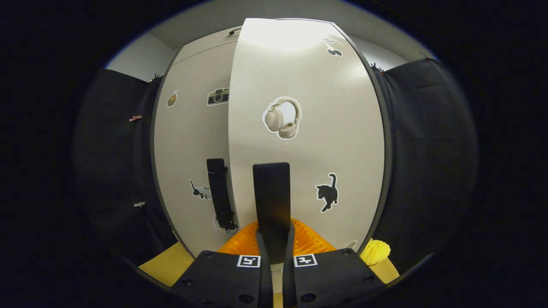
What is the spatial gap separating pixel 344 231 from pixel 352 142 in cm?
16.4

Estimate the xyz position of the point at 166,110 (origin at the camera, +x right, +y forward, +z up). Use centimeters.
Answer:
(-24.4, 22.0, 11.9)

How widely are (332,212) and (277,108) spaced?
170 millimetres

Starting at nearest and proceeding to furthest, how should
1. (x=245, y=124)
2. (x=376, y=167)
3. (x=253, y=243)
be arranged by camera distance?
1. (x=253, y=243)
2. (x=245, y=124)
3. (x=376, y=167)

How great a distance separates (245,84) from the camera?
128 millimetres

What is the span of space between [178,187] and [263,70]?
0.29 metres

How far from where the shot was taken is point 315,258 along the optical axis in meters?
0.06

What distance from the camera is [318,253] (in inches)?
2.56

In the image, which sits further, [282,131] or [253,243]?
[282,131]

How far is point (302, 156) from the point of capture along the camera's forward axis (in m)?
0.15

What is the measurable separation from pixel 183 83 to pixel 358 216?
0.46m

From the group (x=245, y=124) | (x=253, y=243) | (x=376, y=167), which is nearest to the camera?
(x=253, y=243)

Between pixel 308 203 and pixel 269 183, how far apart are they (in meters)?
0.08

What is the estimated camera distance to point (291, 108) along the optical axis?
14.3cm

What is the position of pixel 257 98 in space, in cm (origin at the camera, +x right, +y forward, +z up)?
(-1.8, 13.3, 7.1)

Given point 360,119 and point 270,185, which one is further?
point 360,119

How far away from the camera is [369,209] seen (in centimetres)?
18.0

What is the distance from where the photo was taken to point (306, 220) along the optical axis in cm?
15.9

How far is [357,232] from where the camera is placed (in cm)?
18.3

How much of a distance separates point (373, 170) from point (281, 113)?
0.544 ft

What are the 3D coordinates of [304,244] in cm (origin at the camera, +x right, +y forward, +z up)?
(2.4, 8.8, -7.9)

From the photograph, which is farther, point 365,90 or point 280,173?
point 365,90

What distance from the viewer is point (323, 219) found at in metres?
0.17
